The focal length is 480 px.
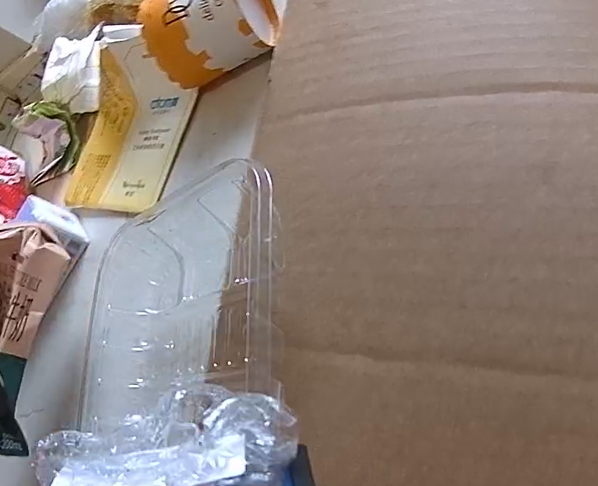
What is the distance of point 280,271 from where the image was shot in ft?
0.58

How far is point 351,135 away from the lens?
0.18 m

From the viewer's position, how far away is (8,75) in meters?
0.39

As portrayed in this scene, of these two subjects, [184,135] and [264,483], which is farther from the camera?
[184,135]

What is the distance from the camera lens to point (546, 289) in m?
0.13

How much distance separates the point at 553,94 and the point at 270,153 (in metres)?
0.12

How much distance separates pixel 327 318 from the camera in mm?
160

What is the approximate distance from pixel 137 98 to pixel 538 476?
0.28m

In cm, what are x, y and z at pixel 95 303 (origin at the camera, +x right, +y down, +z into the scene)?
(-10.6, 2.9, 23.4)

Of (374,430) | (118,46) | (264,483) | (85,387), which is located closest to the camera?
(264,483)

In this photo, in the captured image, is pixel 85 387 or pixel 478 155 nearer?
pixel 478 155

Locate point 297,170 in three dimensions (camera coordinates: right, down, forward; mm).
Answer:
(0, -29, 190)

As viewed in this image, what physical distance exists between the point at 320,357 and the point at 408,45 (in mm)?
130

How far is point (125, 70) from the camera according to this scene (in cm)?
25.9

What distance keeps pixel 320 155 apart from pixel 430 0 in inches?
3.54

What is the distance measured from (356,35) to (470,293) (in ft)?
0.41

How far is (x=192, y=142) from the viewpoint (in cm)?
24.2

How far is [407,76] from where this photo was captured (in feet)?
0.59

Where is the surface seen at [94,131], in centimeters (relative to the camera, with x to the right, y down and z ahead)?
(-13.1, -7.8, 29.1)

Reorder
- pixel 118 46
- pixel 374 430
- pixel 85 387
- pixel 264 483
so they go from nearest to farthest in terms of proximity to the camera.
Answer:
pixel 264 483 < pixel 374 430 < pixel 85 387 < pixel 118 46

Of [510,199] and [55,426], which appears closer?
[510,199]

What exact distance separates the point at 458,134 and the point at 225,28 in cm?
11.8

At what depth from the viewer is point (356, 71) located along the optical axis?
0.19m
